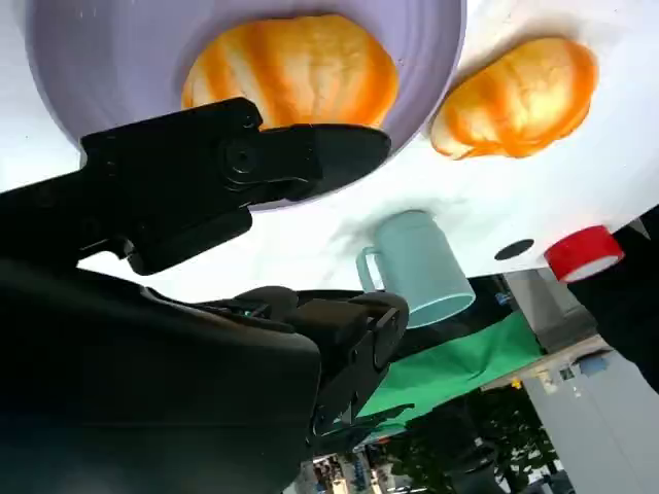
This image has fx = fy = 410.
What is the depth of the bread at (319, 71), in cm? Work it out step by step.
Actual span ~ 9.4 cm
Endpoints: (191, 71), (395, 71)
Span in pixels = 395 - 191 = 204 px
Depth = focal length * actual span / span in pixels = 410 * 9.4 / 204 = 18.9 cm
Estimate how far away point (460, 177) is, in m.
0.36
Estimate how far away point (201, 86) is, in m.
0.18
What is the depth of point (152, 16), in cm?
17.0
